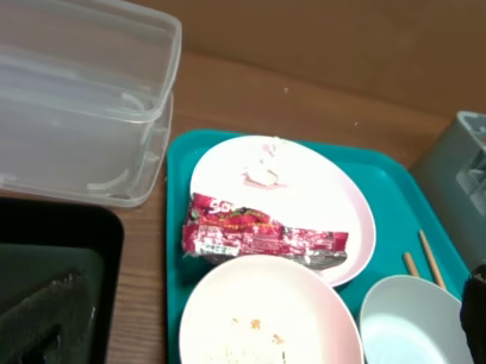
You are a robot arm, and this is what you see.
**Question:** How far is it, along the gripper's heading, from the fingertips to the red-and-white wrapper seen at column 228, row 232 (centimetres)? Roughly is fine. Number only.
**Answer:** 17

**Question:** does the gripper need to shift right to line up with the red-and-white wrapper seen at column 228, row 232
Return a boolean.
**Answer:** False

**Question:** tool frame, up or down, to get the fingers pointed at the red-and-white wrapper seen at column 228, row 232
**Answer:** down

